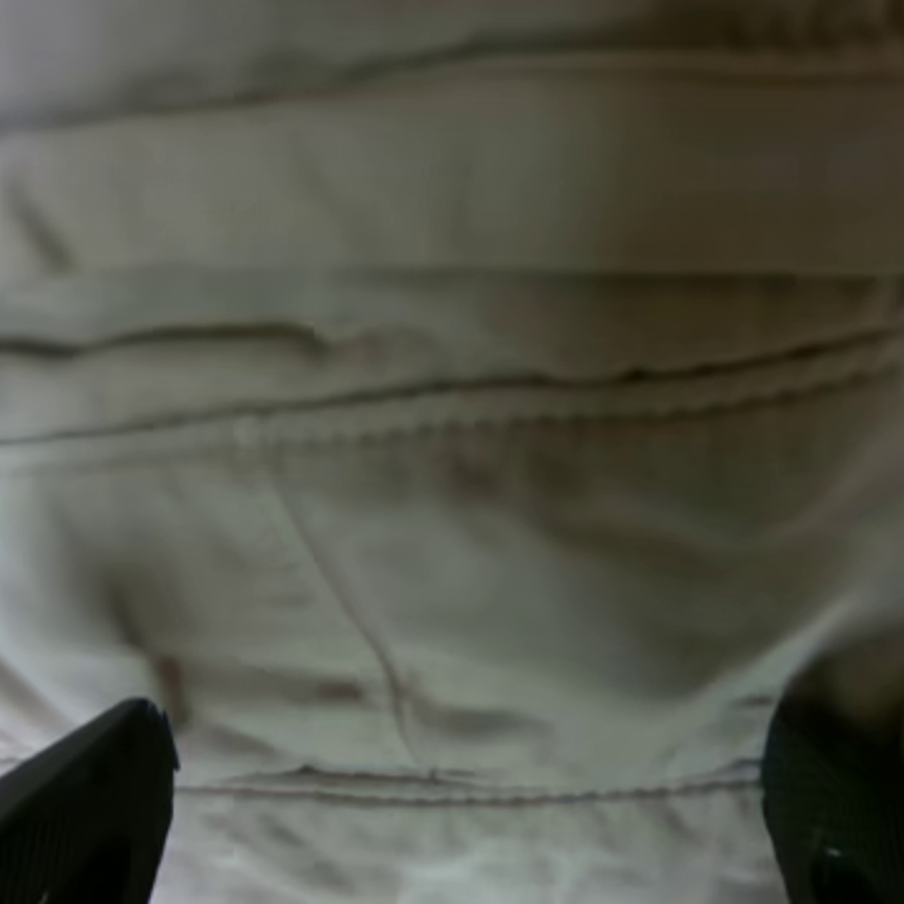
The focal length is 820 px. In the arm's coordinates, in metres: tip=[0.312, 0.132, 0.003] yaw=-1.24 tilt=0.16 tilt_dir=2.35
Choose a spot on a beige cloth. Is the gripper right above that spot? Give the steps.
Beige cloth: at (528, 377)
Where the gripper would land: (466, 739)
Gap right in the picture ≈ 0.005 m
Gap up in the picture ≈ 0.047 m
Picture right, in the arm's axes = (cos(yaw), sin(yaw)) = (cos(-1.24), sin(-1.24)) = (0.325, -0.946)
Picture up, in the arm's axes = (-sin(yaw), cos(yaw)) = (0.946, 0.325)
Move = gap right · picture right + gap up · picture up = 0.005 · (0.325, -0.946) + 0.047 · (0.946, 0.325) = (0.046, 0.011) m
Goal = tip + move = (0.312, 0.132) + (0.046, 0.011) = (0.358, 0.143) m
Length of the move = √(0.046² + 0.011²) = 0.047 m
Lined up (within 0.02 m)? 0.047 ≥ 0.02, so no
